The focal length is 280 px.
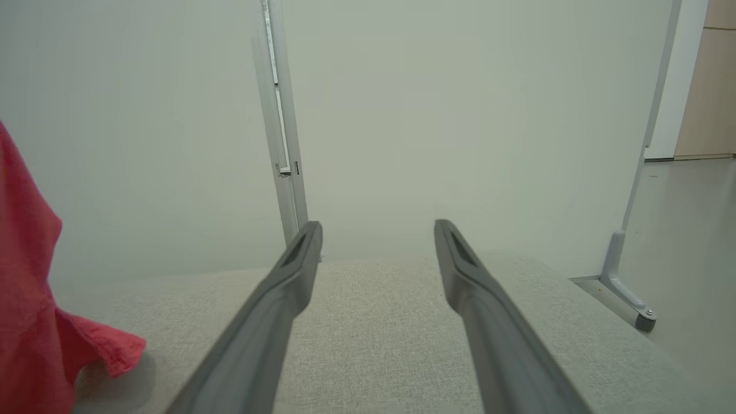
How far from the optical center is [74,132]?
0.663 m

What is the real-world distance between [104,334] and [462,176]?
29.78 inches

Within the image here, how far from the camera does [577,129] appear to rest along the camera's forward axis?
745mm

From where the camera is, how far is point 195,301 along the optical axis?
40.6 cm

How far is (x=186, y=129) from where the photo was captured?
683 mm

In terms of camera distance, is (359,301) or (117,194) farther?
(117,194)

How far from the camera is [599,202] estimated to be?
0.814 metres

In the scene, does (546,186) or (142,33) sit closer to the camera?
(142,33)

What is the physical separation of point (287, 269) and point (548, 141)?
861mm

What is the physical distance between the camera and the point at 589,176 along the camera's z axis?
0.787 meters

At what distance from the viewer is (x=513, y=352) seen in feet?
0.200

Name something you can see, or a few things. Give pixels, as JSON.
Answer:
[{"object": "red cloth", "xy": [28, 298]}]

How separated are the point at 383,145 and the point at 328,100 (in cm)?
17.6

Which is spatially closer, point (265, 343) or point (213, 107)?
point (265, 343)

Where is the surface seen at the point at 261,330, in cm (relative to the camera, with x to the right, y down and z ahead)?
(-2.5, 3.0, 6.7)

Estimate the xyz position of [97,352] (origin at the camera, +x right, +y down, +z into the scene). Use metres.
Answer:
(-0.286, 0.155, 0.286)

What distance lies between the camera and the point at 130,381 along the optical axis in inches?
10.97

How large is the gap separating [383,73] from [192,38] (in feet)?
1.444
